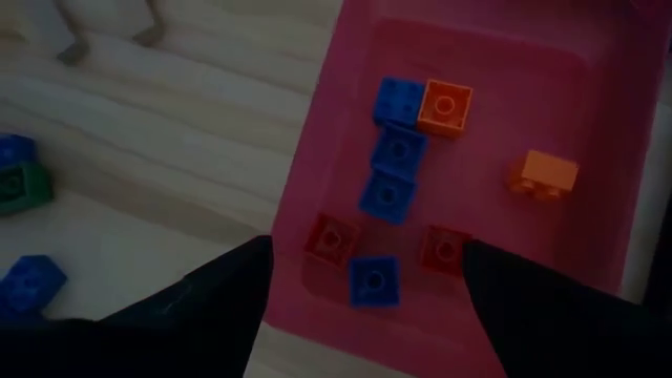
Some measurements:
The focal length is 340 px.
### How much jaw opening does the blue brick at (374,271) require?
~0.033 m.

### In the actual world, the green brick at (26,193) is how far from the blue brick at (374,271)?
~0.289 m.

